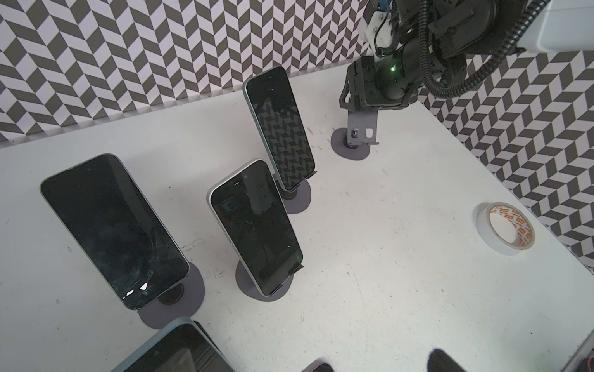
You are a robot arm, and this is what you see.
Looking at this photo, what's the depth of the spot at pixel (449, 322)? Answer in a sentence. From the lens, the spot at pixel (449, 322) is about 362 mm away.
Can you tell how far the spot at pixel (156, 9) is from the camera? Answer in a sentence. The spot at pixel (156, 9) has a depth from the camera of 465 mm.
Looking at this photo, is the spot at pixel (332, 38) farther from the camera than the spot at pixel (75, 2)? Yes
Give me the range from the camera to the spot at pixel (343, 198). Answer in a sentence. The camera sees the spot at pixel (343, 198) at a depth of 469 mm.
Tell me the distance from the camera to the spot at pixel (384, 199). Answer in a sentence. Along the camera's viewing axis, the spot at pixel (384, 199) is 478 mm out.
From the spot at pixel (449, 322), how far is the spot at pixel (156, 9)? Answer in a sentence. The spot at pixel (449, 322) and the spot at pixel (156, 9) are 649 mm apart.
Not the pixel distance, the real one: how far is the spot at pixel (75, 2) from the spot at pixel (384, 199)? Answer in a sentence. A string stretched from the spot at pixel (75, 2) to the spot at pixel (384, 199) would measure 550 mm.
